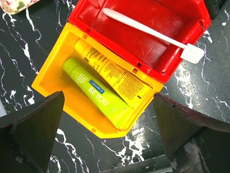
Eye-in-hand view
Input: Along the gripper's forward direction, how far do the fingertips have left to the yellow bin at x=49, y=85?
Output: Around 80 mm
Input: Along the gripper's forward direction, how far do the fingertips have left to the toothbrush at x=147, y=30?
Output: Around 141 mm
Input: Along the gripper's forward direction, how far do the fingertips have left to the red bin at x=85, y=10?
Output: Around 151 mm
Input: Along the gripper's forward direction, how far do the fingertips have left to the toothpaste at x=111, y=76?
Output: Around 92 mm
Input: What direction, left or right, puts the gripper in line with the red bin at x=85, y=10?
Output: Left
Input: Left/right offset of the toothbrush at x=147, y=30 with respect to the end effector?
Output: 61 mm to the right
